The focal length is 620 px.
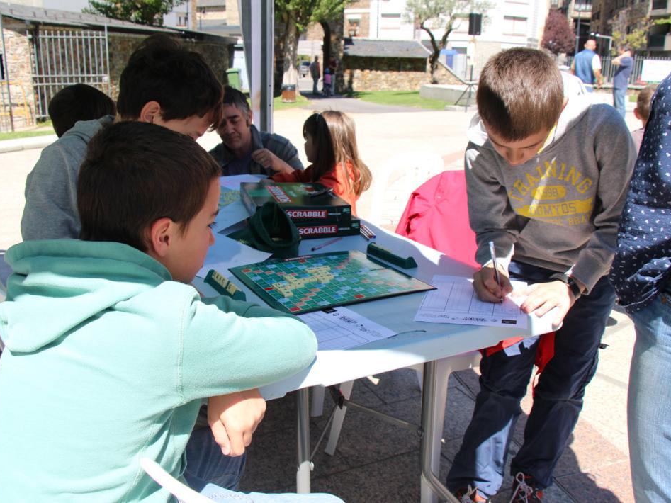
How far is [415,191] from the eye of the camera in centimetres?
292

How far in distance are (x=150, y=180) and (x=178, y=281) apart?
208 mm

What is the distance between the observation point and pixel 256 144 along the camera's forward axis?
4015mm

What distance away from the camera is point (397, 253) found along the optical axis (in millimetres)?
2133

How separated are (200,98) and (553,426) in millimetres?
1571

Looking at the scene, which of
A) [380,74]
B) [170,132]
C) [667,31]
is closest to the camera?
[170,132]

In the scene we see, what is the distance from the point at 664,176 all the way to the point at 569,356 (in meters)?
0.86

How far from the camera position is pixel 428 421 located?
73.5 inches

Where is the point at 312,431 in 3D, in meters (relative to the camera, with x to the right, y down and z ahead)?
(-0.10, 0.78, 2.69)

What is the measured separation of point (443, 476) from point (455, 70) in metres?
45.7

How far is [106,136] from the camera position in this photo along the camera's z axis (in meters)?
1.26

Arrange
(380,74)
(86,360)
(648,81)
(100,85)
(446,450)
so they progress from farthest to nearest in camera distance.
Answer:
(380,74) → (648,81) → (100,85) → (446,450) → (86,360)

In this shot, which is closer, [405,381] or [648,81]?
[405,381]

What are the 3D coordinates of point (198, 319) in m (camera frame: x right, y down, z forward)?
(-0.23, 0.12, 1.06)

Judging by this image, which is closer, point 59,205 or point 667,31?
point 59,205

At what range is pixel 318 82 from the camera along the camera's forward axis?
35469 mm

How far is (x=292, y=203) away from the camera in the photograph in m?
2.33

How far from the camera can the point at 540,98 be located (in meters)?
1.61

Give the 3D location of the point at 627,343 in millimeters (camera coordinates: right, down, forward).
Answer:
(1673, 526, 3560)

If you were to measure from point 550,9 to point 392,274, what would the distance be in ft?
236

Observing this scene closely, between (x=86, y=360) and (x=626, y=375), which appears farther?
(x=626, y=375)

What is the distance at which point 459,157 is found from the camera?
9126 mm

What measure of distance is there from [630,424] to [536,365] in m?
0.54
